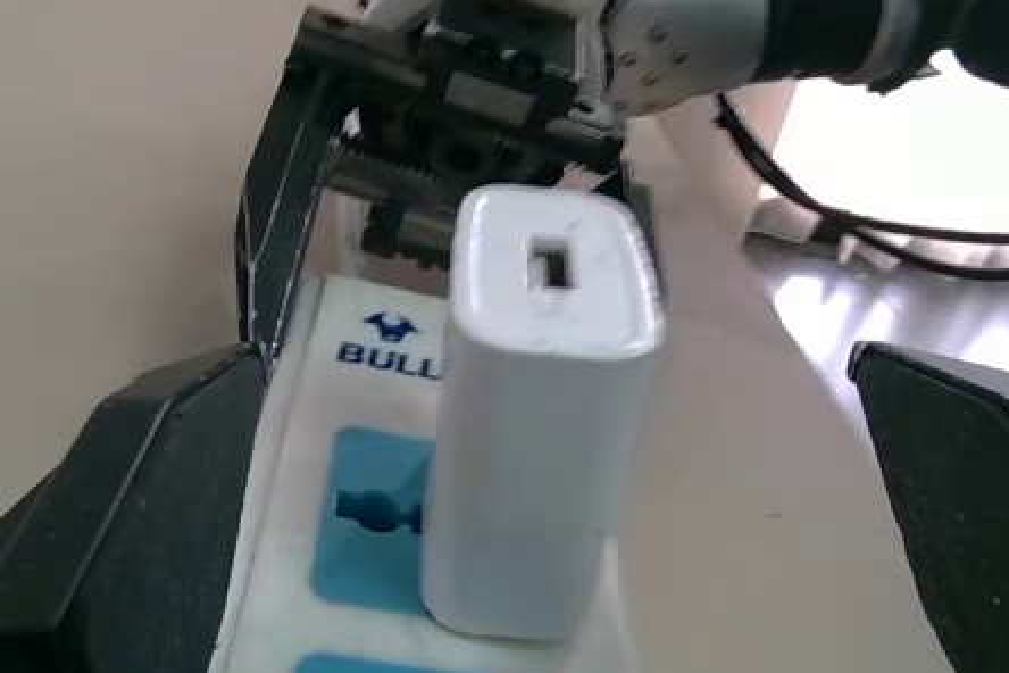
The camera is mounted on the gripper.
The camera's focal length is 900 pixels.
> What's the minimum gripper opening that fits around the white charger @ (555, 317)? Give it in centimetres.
I'd say 2.4 cm.
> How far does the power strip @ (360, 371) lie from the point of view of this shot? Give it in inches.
Maybe 6.4 in.
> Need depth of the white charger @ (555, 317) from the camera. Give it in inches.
Close to 4.1 in.
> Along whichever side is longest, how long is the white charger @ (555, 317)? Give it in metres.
close to 0.063 m
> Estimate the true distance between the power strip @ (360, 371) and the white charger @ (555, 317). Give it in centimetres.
My estimate is 6.6 cm.
